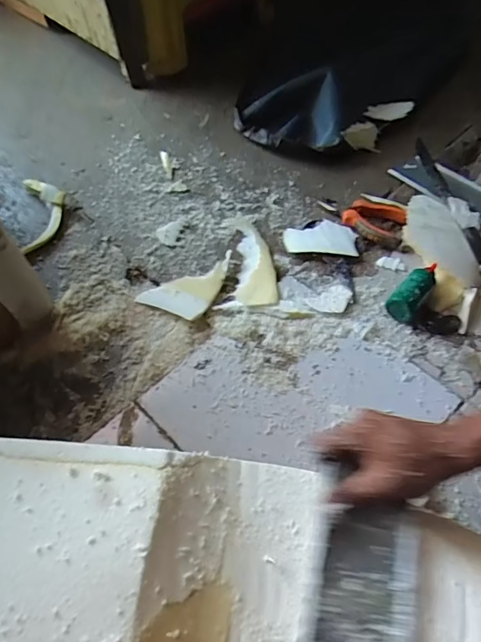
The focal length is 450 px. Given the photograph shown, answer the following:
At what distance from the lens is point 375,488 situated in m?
0.359

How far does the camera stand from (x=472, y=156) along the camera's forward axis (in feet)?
2.687

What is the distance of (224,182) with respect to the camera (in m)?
0.791

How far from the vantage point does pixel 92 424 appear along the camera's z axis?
22.00 inches

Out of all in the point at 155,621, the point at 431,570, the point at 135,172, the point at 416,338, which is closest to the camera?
the point at 155,621

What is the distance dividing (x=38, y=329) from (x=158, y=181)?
1.118 feet

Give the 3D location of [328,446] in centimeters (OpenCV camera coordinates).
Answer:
(7.8, 11.2, 39.0)

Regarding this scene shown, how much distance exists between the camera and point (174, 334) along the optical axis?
0.624 m

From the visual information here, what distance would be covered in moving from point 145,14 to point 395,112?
50.1 centimetres

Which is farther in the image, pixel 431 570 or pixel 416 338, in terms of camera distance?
pixel 416 338

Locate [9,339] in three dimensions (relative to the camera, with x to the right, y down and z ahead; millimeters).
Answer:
(-319, 26, 607)

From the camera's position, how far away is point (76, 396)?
1.902 ft

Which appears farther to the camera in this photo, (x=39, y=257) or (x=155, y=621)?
(x=39, y=257)

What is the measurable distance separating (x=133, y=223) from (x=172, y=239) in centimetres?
7.9

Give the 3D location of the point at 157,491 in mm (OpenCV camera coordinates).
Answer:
(-68, 139, 355)

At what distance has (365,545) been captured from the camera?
1.191 feet

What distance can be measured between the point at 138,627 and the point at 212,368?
1.065ft

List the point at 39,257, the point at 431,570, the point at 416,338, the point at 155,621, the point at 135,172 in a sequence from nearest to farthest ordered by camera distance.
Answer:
the point at 155,621 < the point at 431,570 < the point at 416,338 < the point at 39,257 < the point at 135,172

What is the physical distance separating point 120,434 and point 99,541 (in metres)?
0.213

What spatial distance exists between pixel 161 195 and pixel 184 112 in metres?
0.223

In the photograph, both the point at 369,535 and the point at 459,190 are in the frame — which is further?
the point at 459,190

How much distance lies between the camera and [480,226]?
0.696 metres

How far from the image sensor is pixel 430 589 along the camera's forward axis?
1.128 ft
